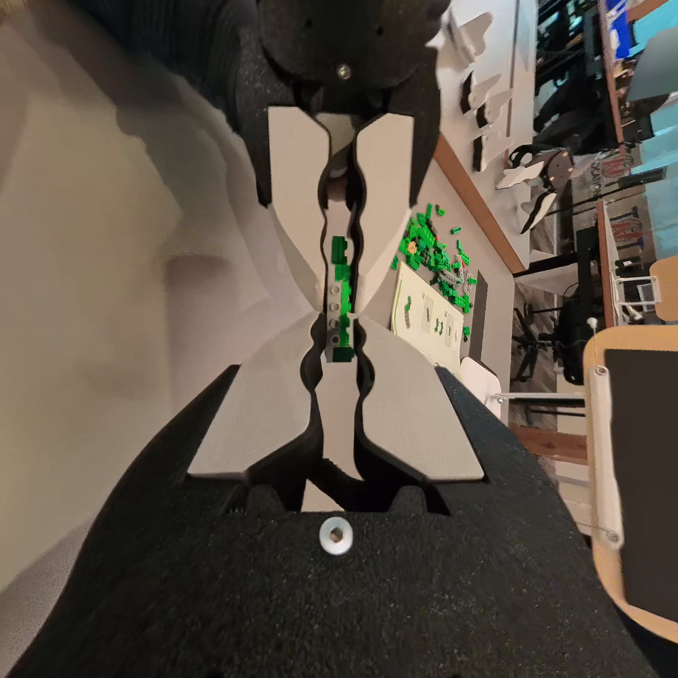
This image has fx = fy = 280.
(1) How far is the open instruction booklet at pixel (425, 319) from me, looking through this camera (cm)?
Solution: 41 centimeters.
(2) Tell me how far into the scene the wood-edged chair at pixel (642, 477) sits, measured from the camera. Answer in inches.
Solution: 13 inches.
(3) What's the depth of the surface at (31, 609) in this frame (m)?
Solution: 0.14 meters.
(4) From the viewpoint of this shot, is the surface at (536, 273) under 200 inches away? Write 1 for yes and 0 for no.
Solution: 1
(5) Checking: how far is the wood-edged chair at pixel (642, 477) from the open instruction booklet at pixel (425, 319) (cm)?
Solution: 30 centimeters.
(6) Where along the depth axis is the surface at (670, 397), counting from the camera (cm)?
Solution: 34 centimeters.
